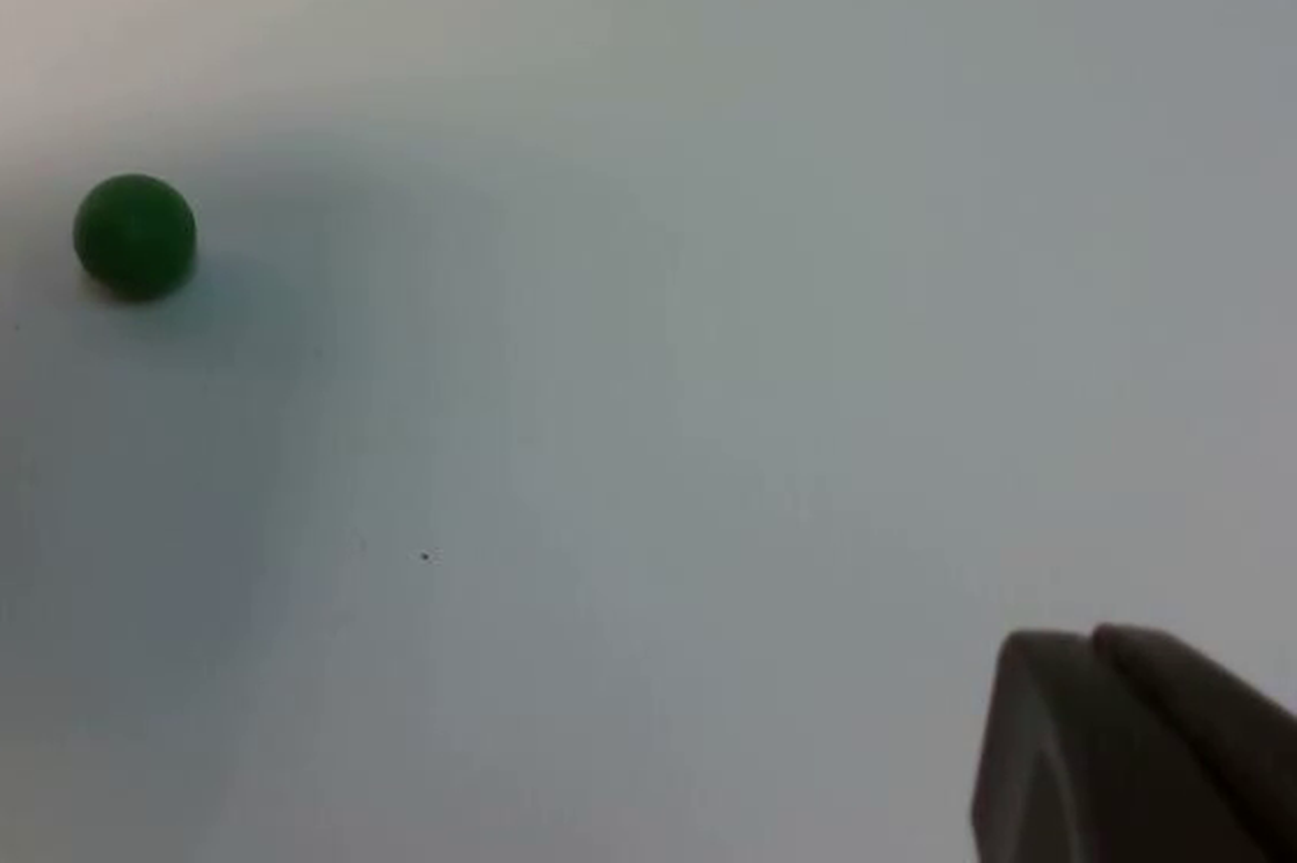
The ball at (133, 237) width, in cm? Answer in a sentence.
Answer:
Side to side, the width of the ball at (133, 237) is about 4.2 cm.
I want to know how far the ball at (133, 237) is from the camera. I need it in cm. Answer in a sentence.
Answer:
The z-distance from the camera to the ball at (133, 237) is 50.2 cm.
